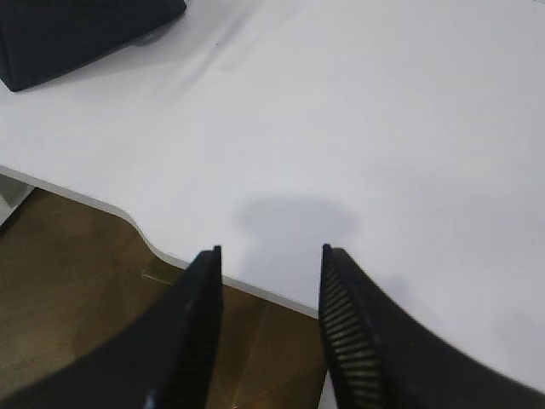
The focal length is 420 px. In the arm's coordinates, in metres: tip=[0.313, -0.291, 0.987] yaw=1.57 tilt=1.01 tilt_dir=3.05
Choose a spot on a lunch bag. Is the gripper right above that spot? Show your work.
Lunch bag: pixel (77, 30)
Spot straight below the gripper: (227, 385)
Gap right in the image ~ -0.166 m
Gap up in the image ~ 0.329 m
Image right, in the arm's axes = (cos(yaw), sin(yaw)) = (cos(1.57), sin(1.57)) = (0.001, 1.000)
Image up, in the arm's axes = (-sin(yaw), cos(yaw)) = (-1.000, 0.001)
Move = gap right * image right + gap up * image up = -0.166 * (0.001, 1.000) + 0.329 * (-1.000, 0.001) = (-0.329, -0.166) m
Goal = tip + move = (0.313, -0.291) + (-0.329, -0.166) = (-0.016, -0.457) m
Length of the move = sqrt((-0.329)**2 + (-0.166)**2) = 0.369 m
Lined up (within 0.02 m)? 0.369 >= 0.02, so no
